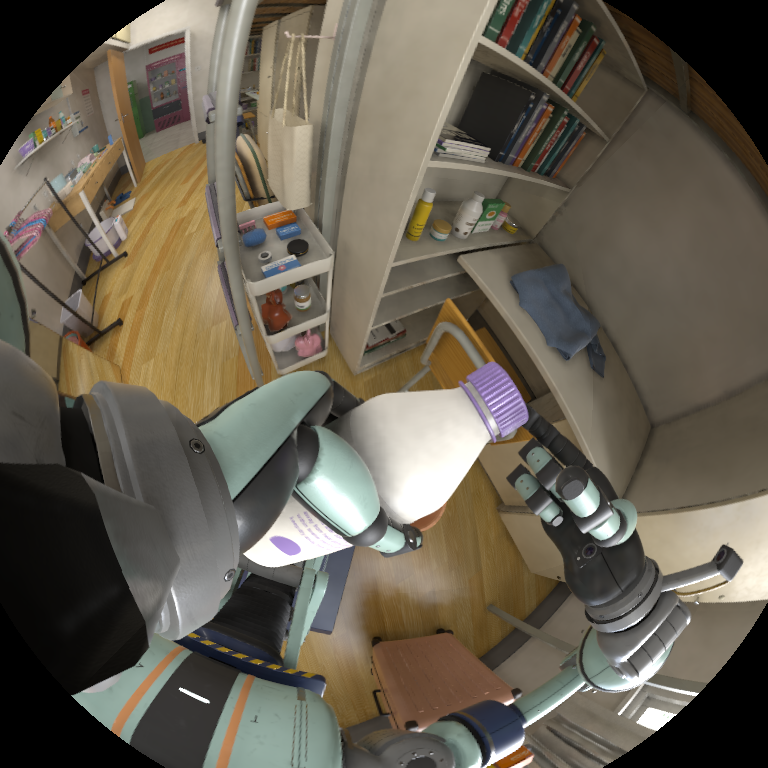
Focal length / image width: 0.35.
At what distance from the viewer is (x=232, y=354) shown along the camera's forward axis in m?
1.234

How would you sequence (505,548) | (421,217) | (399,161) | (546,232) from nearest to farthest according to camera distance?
(399,161) < (421,217) < (546,232) < (505,548)

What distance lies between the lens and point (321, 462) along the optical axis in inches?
3.31

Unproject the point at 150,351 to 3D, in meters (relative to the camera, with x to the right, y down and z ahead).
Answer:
(-1.355, -0.189, 1.118)

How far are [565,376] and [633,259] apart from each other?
586mm

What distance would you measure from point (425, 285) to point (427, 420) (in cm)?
105.9

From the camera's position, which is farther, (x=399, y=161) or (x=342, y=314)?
(x=342, y=314)

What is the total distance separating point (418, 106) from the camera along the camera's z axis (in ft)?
0.940

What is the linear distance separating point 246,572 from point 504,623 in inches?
55.98

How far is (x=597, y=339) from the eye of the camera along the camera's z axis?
0.721m

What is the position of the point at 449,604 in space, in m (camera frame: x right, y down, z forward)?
(0.335, 1.128, 1.005)

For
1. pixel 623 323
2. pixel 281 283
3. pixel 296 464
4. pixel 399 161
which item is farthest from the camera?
pixel 623 323

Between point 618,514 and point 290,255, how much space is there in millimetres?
914

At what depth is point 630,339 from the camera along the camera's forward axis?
74.6 cm

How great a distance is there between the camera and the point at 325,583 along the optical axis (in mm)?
393

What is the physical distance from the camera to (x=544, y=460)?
14.4cm

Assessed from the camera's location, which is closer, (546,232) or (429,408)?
(429,408)

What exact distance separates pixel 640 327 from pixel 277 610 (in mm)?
1468

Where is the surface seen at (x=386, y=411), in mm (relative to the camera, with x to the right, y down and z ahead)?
(1, 13, 130)

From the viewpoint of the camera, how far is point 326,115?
0.417 m

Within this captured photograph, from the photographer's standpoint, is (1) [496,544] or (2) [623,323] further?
(1) [496,544]

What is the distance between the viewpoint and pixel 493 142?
0.438 meters

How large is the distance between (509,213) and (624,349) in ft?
2.542
